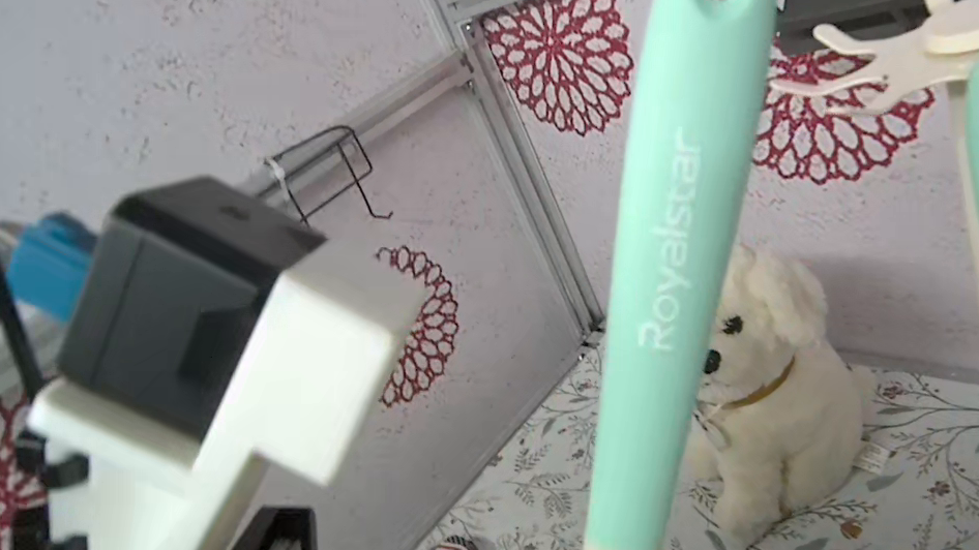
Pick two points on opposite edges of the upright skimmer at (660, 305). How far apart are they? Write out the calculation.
Real size ≈ 1.6 cm
Opposite edges: (611, 296), (715, 316)
Apparent size = sqrt((715 - 611)^2 + (316 - 296)^2) = 106 px
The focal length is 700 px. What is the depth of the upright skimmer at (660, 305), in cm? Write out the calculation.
Distance from the camera = focal length * real size / apparent size = 700 * 1.6 / 106 = 10.6 cm
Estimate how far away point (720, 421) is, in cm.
54.8
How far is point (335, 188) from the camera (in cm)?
71.2
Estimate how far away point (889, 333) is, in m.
0.694
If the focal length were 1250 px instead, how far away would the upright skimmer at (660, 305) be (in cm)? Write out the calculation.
Distance from the camera = focal length * real size / apparent size = 1250 * 1.6 / 106 = 18.9 cm
